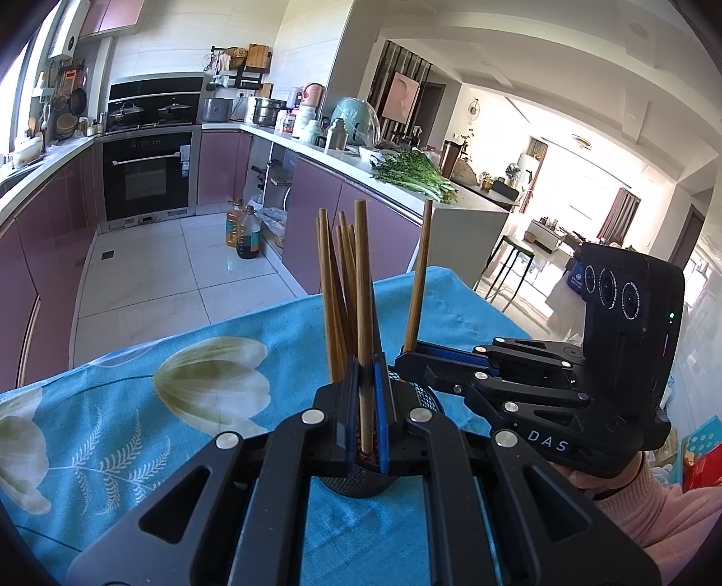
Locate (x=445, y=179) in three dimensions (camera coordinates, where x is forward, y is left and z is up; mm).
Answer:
(791, -253, 349)

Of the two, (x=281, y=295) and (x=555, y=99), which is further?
(x=555, y=99)

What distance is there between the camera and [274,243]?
5.296 ft

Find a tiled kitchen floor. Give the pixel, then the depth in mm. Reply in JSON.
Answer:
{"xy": [149, 271], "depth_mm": 1310}

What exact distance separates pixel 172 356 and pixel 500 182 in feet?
9.656

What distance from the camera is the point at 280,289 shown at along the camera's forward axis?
1.537 metres

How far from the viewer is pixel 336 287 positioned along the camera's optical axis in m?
0.163

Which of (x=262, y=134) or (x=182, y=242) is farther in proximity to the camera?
(x=182, y=242)

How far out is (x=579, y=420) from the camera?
0.298ft

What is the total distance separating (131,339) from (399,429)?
1.403 m

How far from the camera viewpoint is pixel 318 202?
3.765ft

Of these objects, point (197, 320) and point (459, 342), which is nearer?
point (459, 342)

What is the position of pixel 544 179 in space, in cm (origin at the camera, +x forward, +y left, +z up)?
(479.1, -396.3, 247.0)

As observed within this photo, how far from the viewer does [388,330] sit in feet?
1.249

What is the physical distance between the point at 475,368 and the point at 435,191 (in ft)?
2.445

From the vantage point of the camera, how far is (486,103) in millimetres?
3809

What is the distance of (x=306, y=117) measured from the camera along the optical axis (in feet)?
4.726

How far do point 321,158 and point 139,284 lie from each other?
1.230 meters
